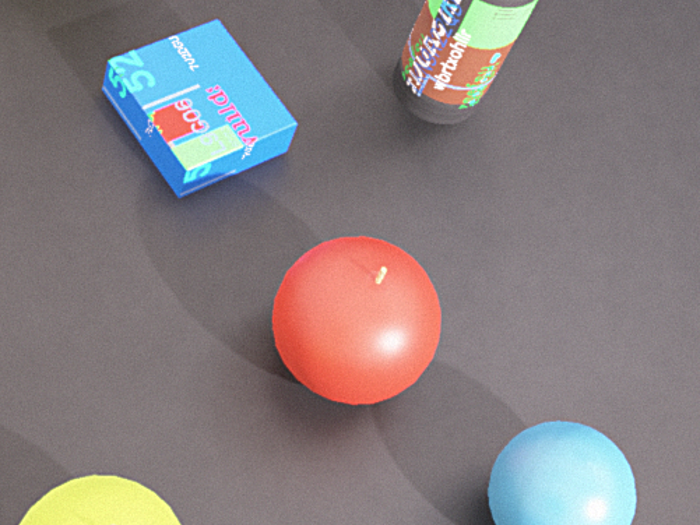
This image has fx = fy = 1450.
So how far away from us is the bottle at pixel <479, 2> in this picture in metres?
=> About 0.732 meters
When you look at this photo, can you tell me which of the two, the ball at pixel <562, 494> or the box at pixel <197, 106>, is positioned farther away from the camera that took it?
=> The box
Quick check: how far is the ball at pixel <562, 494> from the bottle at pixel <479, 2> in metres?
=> About 0.252 meters
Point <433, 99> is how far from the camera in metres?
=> About 0.798 meters
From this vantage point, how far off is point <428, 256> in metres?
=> About 0.765 meters
